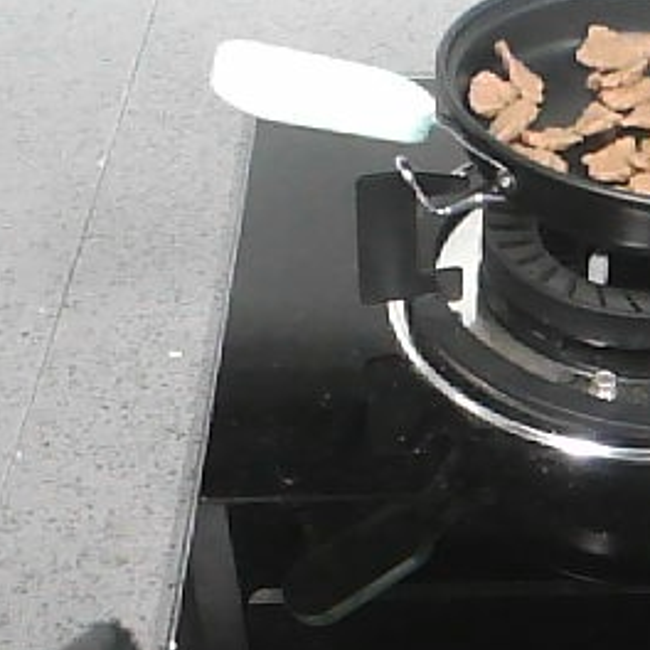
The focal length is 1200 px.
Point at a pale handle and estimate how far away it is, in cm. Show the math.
Location: (279, 84)
Edges: (212, 70), (434, 115)
Apparent size = sqrt((434 - 212)^2 + (115 - 70)^2) = 227 px
True size: about 6.3 cm
Distance from the camera = focal length * true size / apparent size = 1200 * 6.3 / 227 = 33.3 cm
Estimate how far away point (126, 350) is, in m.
0.426
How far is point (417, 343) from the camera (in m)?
0.416
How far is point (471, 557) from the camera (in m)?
0.360
